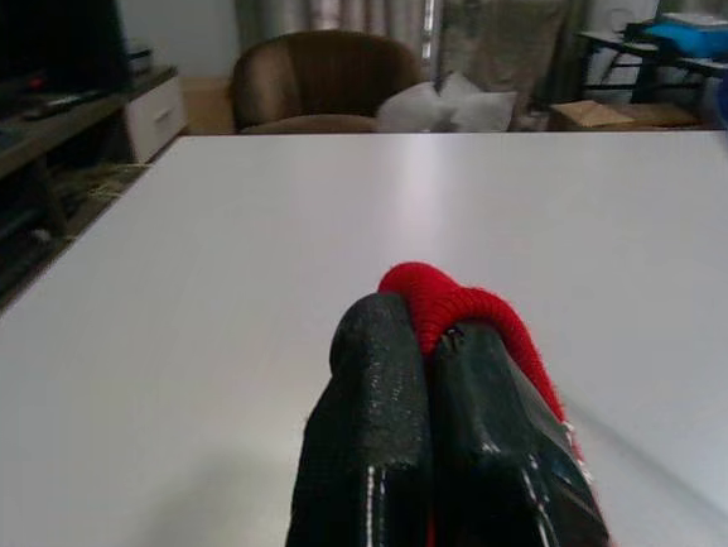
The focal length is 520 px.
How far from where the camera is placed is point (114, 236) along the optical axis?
0.469 m

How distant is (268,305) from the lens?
14.44 inches

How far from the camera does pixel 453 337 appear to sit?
7.6 centimetres

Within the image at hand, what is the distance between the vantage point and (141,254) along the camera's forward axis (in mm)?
438

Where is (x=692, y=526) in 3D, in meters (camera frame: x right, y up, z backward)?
(0.140, -0.108, -0.215)

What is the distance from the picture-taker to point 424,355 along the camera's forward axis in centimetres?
7.5

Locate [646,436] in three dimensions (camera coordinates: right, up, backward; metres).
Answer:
(0.145, -0.084, -0.259)

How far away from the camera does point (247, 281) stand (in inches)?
15.58

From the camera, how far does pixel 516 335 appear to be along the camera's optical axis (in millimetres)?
81

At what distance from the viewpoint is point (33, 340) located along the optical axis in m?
0.335

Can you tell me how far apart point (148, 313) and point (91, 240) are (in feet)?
0.497

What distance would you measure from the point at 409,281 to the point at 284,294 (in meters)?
0.295

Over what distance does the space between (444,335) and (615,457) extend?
0.713ft

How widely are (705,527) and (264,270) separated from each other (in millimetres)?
318

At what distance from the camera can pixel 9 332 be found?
344mm

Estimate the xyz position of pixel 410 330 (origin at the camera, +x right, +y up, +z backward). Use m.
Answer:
(0.007, -0.009, -0.077)

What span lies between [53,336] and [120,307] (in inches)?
1.76
